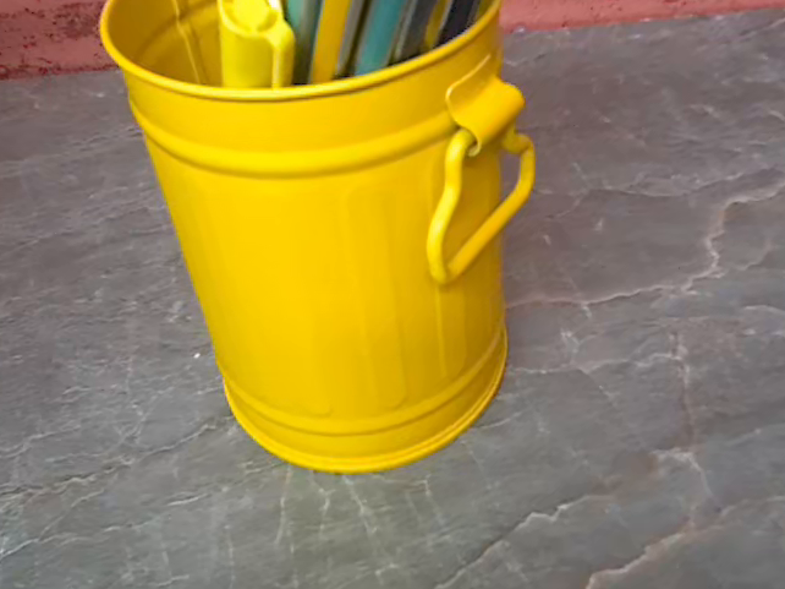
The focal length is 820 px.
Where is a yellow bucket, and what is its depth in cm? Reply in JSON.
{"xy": [342, 208], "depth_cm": 18.1}
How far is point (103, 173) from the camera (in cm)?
36.2
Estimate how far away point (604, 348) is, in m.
0.26
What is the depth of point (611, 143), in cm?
34.1
